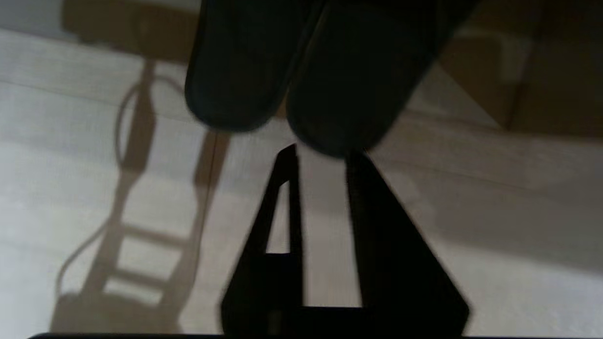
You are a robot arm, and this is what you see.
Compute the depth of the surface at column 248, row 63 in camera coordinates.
About 243 millimetres.
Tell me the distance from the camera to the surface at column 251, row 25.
About 239 millimetres.
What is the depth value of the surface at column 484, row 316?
About 350 millimetres.
